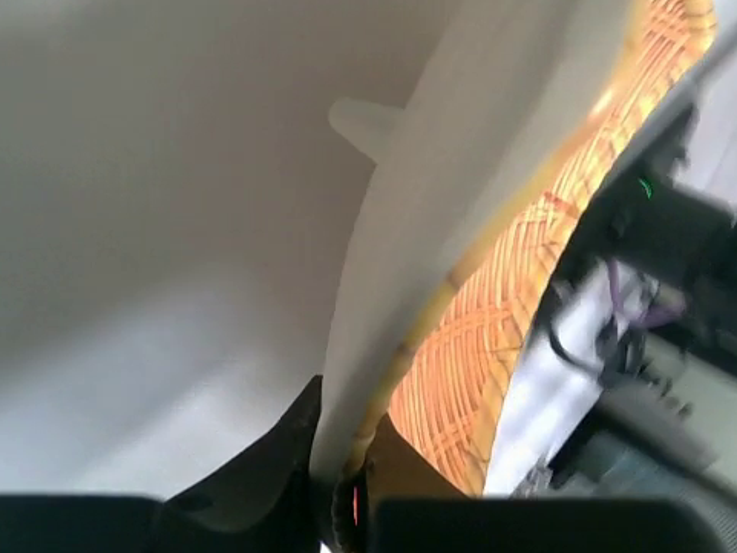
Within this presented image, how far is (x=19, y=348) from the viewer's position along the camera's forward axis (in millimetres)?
116

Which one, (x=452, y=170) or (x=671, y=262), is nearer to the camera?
(x=452, y=170)

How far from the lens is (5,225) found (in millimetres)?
103

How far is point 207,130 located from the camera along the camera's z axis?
126 mm

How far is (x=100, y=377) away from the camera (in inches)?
5.33

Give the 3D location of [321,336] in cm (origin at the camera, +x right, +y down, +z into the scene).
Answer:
(-1.6, 2.0, 20.1)

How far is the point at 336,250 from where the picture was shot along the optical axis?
184mm

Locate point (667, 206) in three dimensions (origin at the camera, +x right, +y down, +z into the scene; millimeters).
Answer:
(186, -44, 377)

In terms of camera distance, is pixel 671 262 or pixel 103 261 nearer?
pixel 103 261

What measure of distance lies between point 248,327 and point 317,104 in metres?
0.063

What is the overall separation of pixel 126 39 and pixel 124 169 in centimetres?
2.3

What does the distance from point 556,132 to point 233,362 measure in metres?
0.123

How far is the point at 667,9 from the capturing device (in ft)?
0.577

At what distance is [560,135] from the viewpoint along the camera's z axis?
0.242 ft

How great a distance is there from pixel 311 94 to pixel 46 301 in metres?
0.074

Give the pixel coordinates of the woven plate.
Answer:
[526, 259]

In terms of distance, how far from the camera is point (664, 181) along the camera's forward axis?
0.390 metres

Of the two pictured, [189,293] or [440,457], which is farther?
[440,457]
